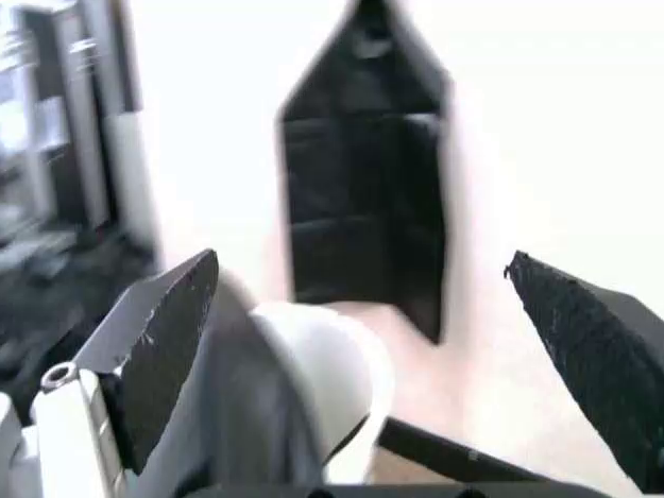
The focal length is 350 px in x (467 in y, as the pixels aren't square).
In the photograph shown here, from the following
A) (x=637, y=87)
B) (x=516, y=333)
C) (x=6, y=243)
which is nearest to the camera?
(x=637, y=87)

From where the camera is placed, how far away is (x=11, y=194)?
948mm

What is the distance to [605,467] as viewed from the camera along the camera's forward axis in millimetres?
468

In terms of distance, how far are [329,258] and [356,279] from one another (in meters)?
0.052

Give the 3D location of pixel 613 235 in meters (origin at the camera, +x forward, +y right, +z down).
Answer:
(0.416, 0.339, -0.012)

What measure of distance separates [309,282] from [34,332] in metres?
0.637

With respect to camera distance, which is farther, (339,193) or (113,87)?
(113,87)

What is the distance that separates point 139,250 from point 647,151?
1.302 metres

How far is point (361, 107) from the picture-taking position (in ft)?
1.525

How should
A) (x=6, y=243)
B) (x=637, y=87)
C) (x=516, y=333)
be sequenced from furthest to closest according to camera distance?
(x=6, y=243) > (x=516, y=333) > (x=637, y=87)

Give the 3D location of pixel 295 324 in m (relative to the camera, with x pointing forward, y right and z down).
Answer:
(0.434, -0.046, 0.071)

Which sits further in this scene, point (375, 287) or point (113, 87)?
point (113, 87)

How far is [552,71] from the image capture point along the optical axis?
41.4cm

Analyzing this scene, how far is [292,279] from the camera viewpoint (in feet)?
1.923

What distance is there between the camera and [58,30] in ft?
3.399

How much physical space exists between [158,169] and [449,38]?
0.651m

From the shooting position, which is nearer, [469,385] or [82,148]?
[469,385]

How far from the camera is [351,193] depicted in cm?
52.9

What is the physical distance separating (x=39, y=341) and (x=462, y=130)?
89.3 cm

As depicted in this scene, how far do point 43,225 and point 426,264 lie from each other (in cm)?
110.0

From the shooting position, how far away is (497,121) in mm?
451

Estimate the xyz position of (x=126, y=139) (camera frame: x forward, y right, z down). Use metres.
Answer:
(1.095, -0.661, -0.264)

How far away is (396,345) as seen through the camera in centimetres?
58.8
